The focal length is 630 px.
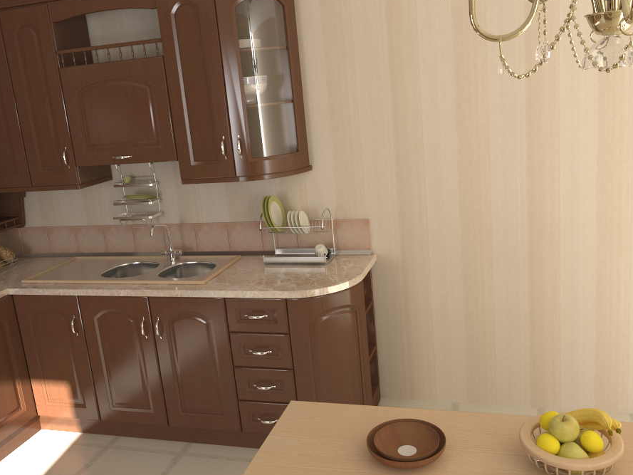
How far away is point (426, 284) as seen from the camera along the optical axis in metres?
3.26

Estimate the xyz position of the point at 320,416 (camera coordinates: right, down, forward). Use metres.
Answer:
(0.01, 0.53, 1.87)

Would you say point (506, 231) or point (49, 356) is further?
point (49, 356)

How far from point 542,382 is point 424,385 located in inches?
23.8

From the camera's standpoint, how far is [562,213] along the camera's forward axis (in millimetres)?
2981

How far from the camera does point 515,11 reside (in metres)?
2.82

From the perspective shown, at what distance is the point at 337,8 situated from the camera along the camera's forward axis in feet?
9.96

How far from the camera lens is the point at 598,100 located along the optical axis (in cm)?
281

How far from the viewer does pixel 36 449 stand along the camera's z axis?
10.9 feet

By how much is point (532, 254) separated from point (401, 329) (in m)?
0.78

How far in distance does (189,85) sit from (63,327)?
140 centimetres

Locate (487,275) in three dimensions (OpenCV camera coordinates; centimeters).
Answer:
(86, 19, 316)

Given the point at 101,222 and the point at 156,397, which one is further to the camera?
the point at 101,222

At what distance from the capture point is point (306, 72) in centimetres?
316

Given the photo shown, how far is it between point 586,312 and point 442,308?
690 millimetres

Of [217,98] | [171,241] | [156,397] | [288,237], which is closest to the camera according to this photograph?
[217,98]

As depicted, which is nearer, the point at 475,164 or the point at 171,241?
the point at 475,164

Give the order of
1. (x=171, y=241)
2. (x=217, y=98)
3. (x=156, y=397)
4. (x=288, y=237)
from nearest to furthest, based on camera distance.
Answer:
(x=217, y=98) → (x=156, y=397) → (x=288, y=237) → (x=171, y=241)

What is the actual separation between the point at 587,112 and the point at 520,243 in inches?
26.8

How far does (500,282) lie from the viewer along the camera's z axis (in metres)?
3.15

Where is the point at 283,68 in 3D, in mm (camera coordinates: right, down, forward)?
(-158, -815, 3039)

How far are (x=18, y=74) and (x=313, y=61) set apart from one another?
155 centimetres

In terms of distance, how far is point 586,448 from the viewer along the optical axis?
4.84 ft
